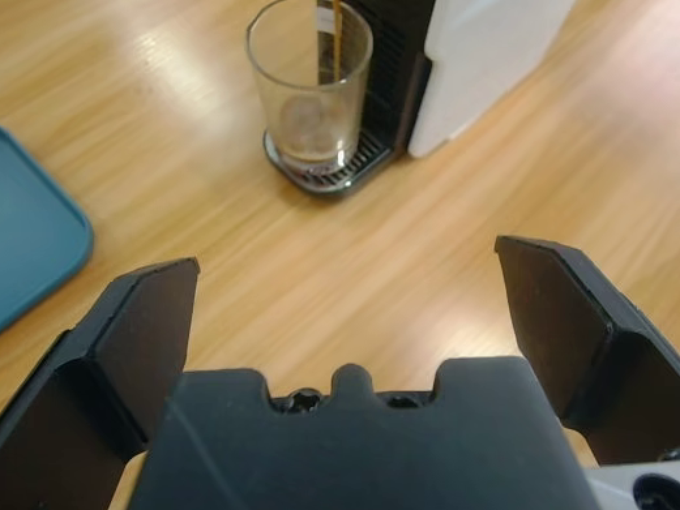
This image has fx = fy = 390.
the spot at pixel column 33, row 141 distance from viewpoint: 12.6 in
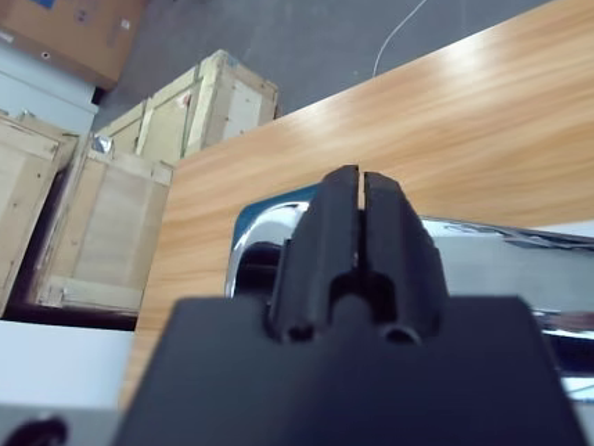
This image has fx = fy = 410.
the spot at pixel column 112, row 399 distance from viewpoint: 33.7 in
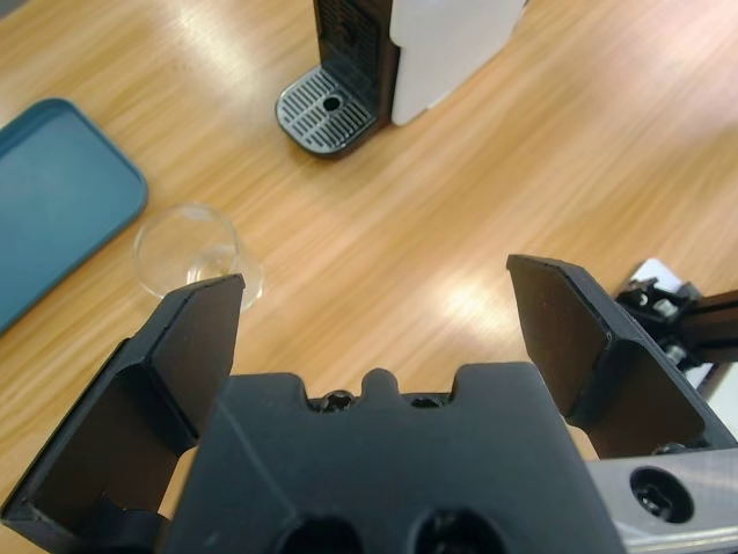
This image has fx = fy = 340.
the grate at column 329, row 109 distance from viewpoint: 13.4 in
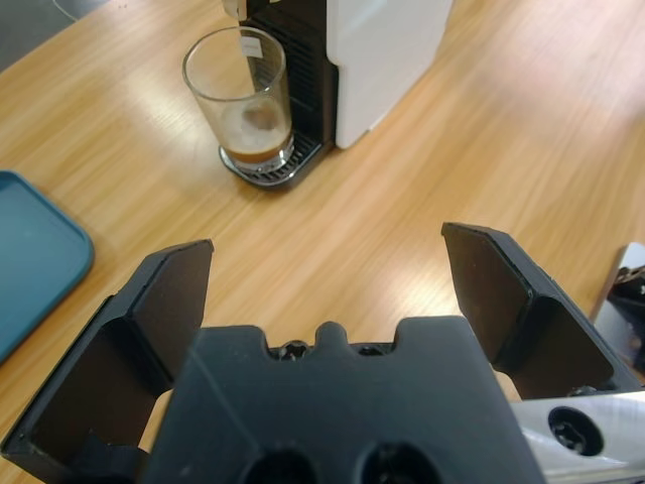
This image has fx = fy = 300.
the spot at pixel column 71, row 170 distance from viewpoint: 11.7 in
